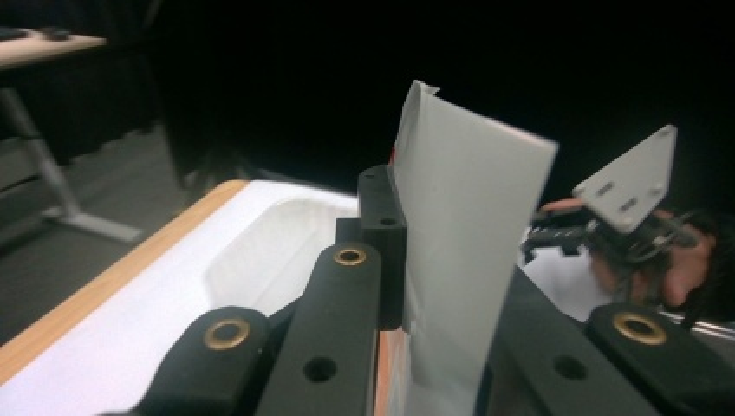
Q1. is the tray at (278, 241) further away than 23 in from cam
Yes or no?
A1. No.

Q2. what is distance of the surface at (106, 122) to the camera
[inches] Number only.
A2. 87.7

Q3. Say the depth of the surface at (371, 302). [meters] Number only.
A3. 0.064

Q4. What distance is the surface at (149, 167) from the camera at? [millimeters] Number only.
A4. 2046

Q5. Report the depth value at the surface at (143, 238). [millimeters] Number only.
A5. 1491

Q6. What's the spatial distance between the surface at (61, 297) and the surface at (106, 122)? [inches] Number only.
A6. 55.5

